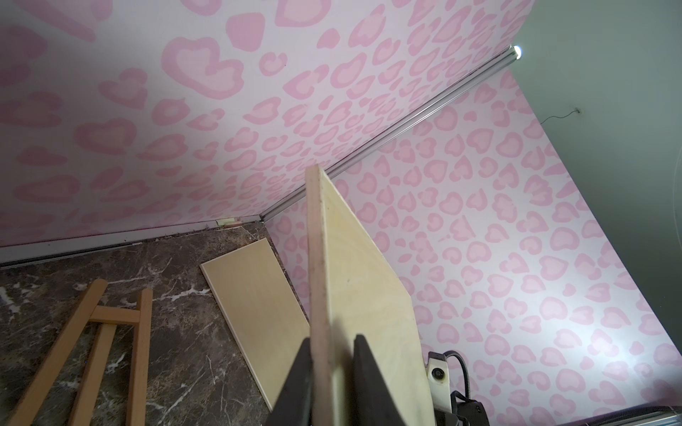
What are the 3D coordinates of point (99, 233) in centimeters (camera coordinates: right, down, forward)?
(-43.0, 3.6, 43.8)

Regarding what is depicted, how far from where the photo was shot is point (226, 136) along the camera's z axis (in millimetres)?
392

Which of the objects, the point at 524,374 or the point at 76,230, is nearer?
the point at 76,230

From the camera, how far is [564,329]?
2.360 feet

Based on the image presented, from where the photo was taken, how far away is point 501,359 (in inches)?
30.45

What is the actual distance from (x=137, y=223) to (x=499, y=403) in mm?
1143

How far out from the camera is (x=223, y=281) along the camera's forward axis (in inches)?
23.94

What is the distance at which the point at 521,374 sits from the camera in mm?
760

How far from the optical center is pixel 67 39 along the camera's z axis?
18.1 centimetres

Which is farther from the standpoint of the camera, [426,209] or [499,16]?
[426,209]

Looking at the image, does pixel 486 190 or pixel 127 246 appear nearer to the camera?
pixel 127 246

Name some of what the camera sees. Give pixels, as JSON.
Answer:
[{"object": "large wooden board", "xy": [354, 279]}]

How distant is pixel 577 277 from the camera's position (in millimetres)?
701

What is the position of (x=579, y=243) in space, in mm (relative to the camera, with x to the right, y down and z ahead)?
(718, 85, 695)

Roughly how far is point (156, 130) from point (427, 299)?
0.850 metres

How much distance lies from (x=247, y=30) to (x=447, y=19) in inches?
14.67

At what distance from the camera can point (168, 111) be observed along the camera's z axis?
11.42 inches

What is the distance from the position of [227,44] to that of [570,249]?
96.5cm
